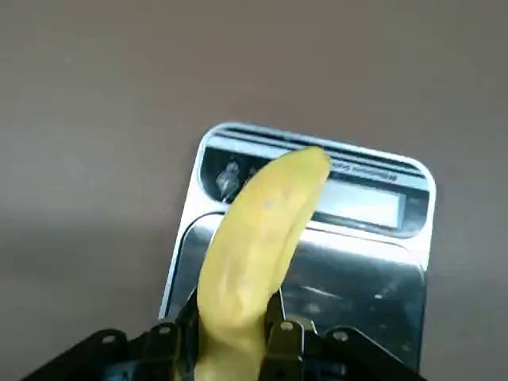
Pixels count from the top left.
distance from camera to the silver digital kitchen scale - 188 mm.
